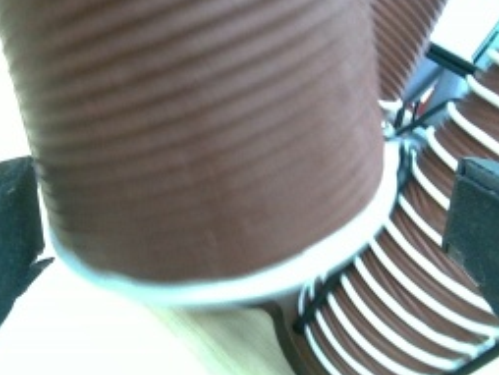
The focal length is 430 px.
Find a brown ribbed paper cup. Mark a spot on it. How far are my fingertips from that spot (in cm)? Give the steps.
Where the fingertips would meet: at (241, 173), depth ≈ 11.2 cm
Brown ribbed paper cup: at (185, 110), depth ≈ 5.7 cm
Forward = object depth - fingertip depth = 5.7 - 11.2 = -5.5 cm
Right of the fingertips ≈ -1.2 cm
Down from the fingertips ≈ -1.2 cm
Distance = √(forward² + right² + down²) = √((-5.5)² + (-1.2)² + (-1.2)²) = 5.8 cm
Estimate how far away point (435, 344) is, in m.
0.202
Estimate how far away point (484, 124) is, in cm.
18.5
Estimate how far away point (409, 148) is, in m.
0.217
